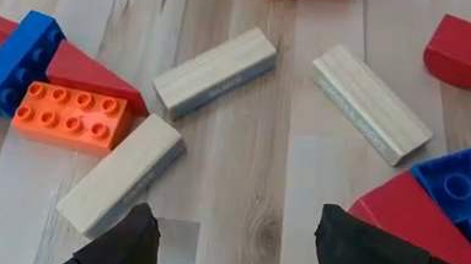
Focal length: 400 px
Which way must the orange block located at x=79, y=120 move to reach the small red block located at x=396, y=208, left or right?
right
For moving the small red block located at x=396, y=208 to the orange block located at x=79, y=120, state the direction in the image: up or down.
up
